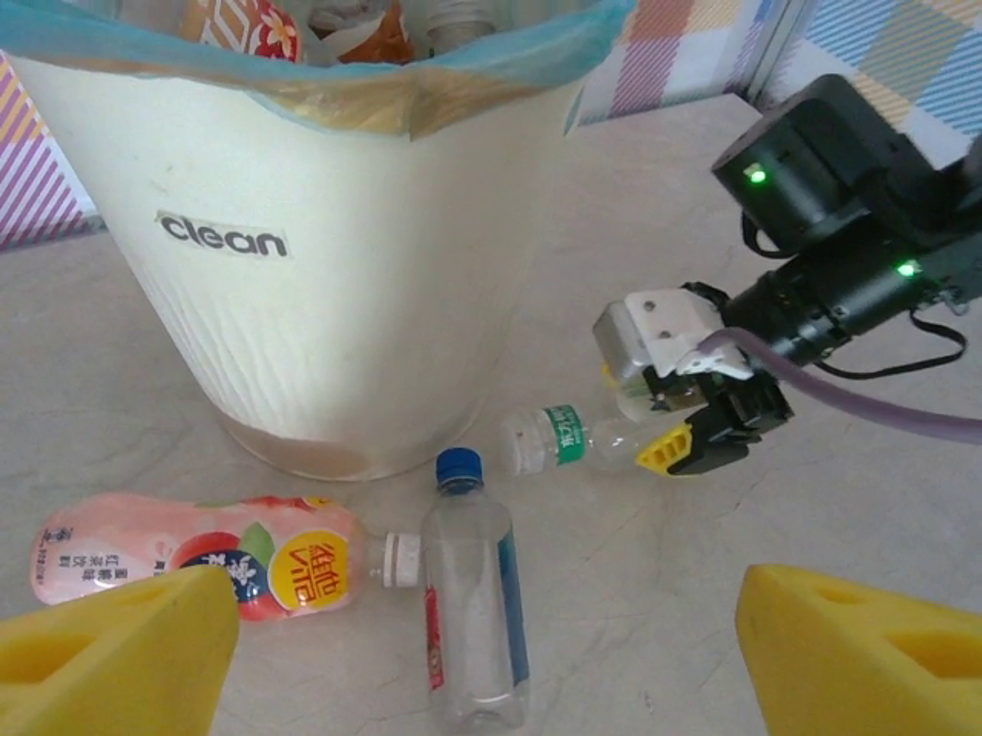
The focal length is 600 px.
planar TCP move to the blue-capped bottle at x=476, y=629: 0.1in left and 7.8in down
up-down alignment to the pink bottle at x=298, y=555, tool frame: 6.2in down
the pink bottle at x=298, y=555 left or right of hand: left
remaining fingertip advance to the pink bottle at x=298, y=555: 6.9in
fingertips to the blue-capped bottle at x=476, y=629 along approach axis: 6.5in
